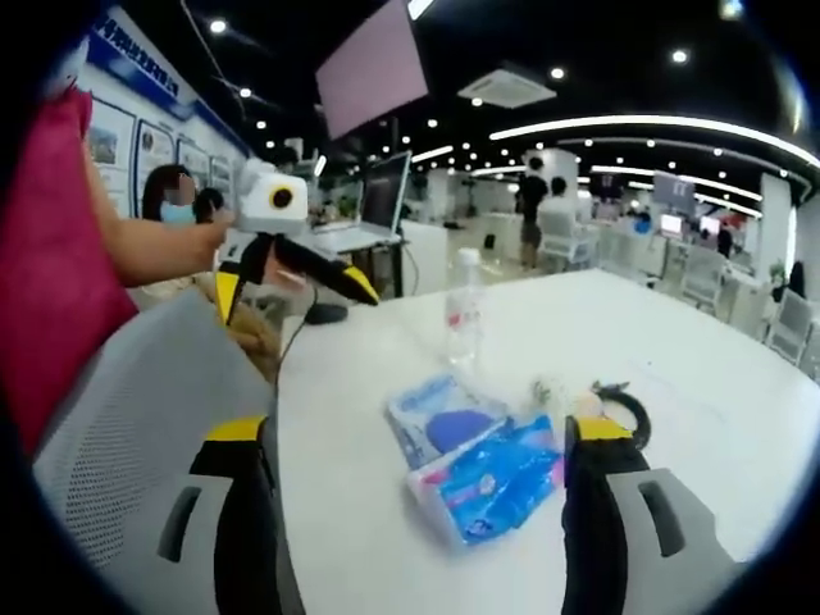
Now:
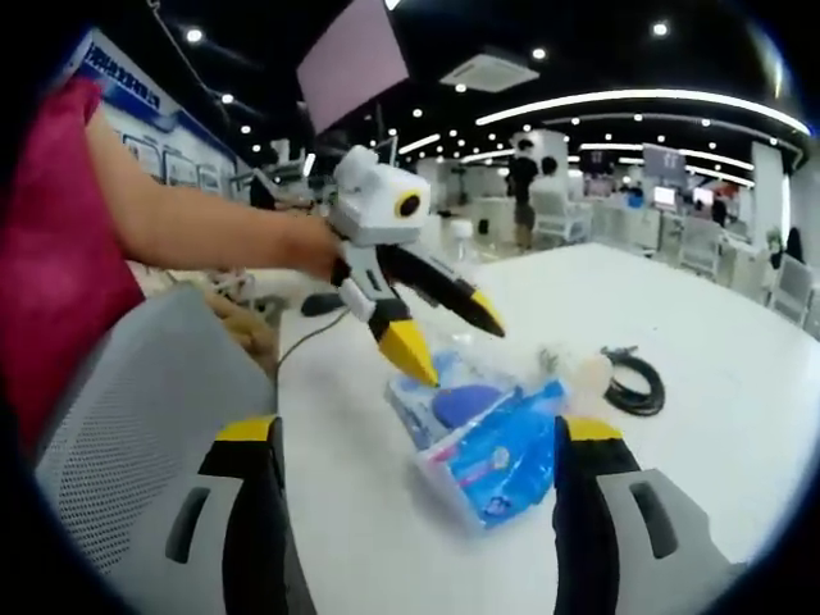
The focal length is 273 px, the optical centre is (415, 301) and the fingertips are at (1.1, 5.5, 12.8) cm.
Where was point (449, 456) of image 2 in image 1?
[439, 479]
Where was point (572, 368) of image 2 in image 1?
[563, 403]
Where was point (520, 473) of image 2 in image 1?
[504, 498]
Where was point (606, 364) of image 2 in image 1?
[596, 401]
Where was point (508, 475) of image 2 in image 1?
[493, 500]
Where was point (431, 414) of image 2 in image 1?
[425, 436]
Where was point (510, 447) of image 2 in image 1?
[497, 474]
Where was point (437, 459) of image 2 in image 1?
[428, 480]
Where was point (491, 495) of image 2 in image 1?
[475, 517]
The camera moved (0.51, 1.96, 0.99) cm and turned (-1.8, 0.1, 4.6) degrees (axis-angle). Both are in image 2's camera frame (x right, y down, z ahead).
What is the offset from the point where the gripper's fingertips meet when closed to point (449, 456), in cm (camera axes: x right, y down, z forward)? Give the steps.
In image 1: (439, 479)
Lens distortion: too large to triangulate
Depth ≈ 16.3 cm
Right of the camera ≈ 2.3 cm
Down from the camera ≈ 10.6 cm
Offset = (right, down, depth) - fingertips = (2.3, 10.6, 16.3) - (1.1, 5.5, 12.8) = (1.2, 5.1, 3.5) cm
Would the fingertips close on that exact spot? no
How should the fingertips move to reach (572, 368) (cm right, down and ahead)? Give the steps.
In image 1: (563, 403)
Lens distortion: too large to triangulate
Depth ≈ 23.8 cm
Right of the camera ≈ 15.9 cm
Down from the camera ≈ 6.8 cm
Offset = (right, down, depth) - fingertips = (15.9, 6.8, 23.8) - (1.1, 5.5, 12.8) = (14.8, 1.3, 11.0) cm
Would the fingertips close on that exact spot? no
